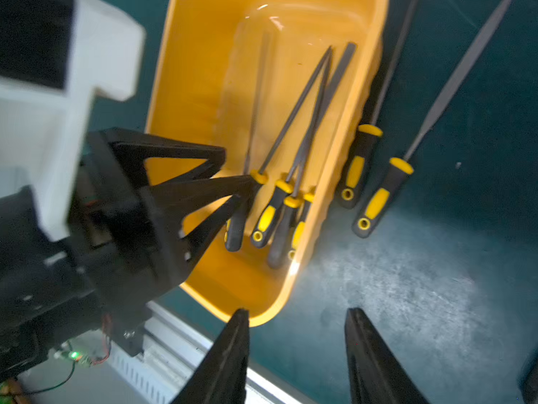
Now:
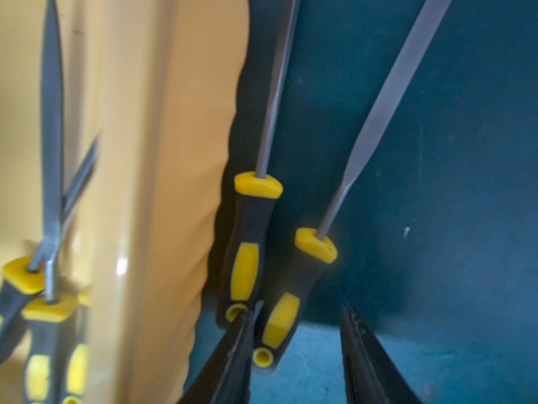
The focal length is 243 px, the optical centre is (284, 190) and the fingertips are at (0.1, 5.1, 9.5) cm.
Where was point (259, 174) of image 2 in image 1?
[371, 124]
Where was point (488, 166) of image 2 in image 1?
[514, 127]
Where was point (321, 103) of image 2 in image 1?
[410, 92]
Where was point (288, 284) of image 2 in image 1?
[382, 184]
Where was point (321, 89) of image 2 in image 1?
[411, 85]
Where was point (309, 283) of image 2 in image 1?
[395, 185]
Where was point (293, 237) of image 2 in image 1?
[387, 161]
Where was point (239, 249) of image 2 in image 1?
[354, 158]
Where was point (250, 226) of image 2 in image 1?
[362, 149]
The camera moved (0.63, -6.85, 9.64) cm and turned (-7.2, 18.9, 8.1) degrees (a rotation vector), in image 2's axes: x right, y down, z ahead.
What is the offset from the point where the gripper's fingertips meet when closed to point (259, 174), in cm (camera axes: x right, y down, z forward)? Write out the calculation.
Match in image 1: (371, 124)
Lens distortion: small, but non-square pixels can throw off triangulation
Depth ≈ 9.3 cm
Right of the camera = (x - centre x) × depth / focal length = (259 - 284) × 9.3 / 243 = -1.0 cm
Down from the camera = (y - centre y) × depth / focal length = (174 - 190) × 9.3 / 243 = -0.6 cm
From the fingertips = (right, down, depth) - fingertips = (-1.0, -0.6, 9.3) - (0.1, 5.1, 9.5) = (-1.1, -5.7, -0.2) cm
Between the fingers? no
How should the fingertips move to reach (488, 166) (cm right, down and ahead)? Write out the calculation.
Match in image 1: (514, 127)
Lens distortion: small
Corrected for the turn = (514, 127) rotated by (7.2, -18.9, -8.1) degrees = (391, 88)
Shift in x = 391 - 488 = -97 px
Pixels from centre = 391 - 284 = 107 px
Depth = (focal length × move right - pixels from centre × move ahead) / shift = (243 × 0.63 - 107 × 9.64) / (-97) = (153.09 - 1031.48) / (-97) = -878.39 / (-97) = 9.1 cm
Right of the camera = (x - centre x) × depth / focal length = (488 - 284) × 9.1 / 243 = 7.6 cm
Down from the camera = (y - centre y) × depth / focal length = (166 - 190) × 9.1 / 243 = -0.9 cm
From the fingertips = (right, down, depth) - fingertips = (7.6, -0.9, 9.1) - (0.1, 5.1, 9.5) = (7.5, -6.0, -0.4) cm
Between the fingers? no
